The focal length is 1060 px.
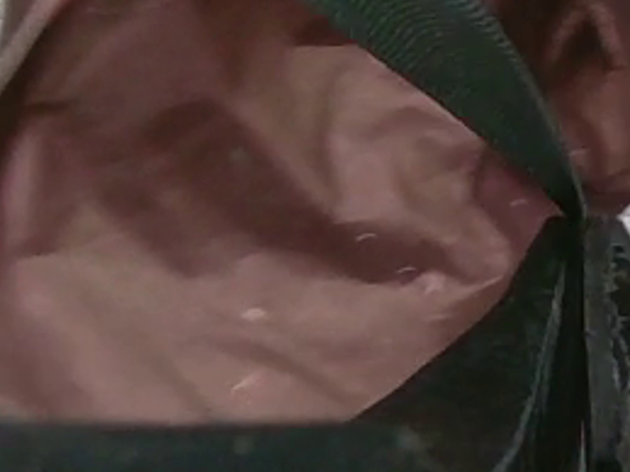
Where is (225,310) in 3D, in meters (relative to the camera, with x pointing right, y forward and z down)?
(-0.016, 0.217, 0.014)

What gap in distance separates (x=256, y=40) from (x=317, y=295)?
0.162ft

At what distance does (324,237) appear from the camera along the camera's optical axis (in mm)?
205

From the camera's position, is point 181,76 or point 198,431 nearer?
point 198,431

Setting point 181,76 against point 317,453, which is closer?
point 317,453

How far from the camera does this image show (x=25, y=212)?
0.731ft

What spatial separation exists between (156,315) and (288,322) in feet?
0.088

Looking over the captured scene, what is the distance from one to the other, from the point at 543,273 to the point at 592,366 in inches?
1.00

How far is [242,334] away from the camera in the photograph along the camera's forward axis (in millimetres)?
219

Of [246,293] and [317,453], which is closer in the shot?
[317,453]

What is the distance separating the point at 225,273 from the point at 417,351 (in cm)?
4.0

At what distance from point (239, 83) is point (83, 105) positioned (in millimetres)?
31

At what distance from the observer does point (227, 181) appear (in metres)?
0.212

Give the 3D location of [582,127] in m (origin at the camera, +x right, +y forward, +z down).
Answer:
(0.048, 0.186, -0.019)

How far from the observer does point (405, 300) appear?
20.1 centimetres

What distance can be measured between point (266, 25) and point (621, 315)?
11.5cm

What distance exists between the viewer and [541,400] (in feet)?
0.274

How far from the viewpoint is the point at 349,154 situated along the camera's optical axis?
0.196 meters

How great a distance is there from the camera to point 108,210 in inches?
8.62

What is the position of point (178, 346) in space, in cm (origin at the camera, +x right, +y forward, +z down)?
(-2.5, 22.5, 2.1)

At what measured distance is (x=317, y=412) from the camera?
22.2 centimetres
